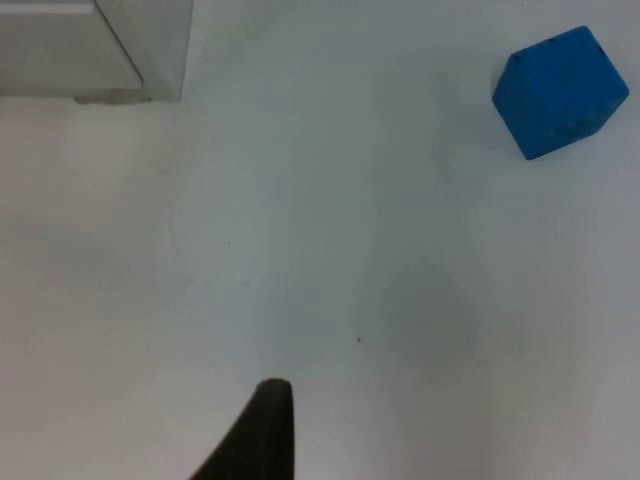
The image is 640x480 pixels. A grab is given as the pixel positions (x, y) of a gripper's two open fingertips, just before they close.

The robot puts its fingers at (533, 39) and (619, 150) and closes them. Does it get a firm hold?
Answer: Yes

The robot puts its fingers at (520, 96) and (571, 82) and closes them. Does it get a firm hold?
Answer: No

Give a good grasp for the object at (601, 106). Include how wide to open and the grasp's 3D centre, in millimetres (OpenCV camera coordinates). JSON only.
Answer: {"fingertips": [[488, 68], [600, 153]], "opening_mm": 86, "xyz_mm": [137, -90, 375]}

